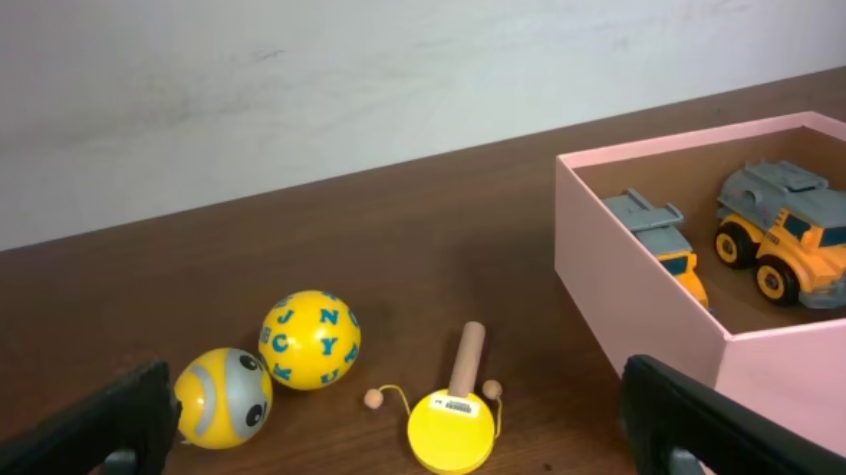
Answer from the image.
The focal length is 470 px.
**Question:** If something struck the truck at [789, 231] on its right as seen in the photo, would the truck move toward the middle or the edge of the frame?
**Answer:** the middle

**Question:** With x increasing to the right across the image, is the x-coordinate of the truck less than that of the face ball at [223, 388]?
**Answer:** no

**Question:** If a printed copy of the photo were rotated by 180 degrees once, where would the face ball be, right or left?
**Answer:** right

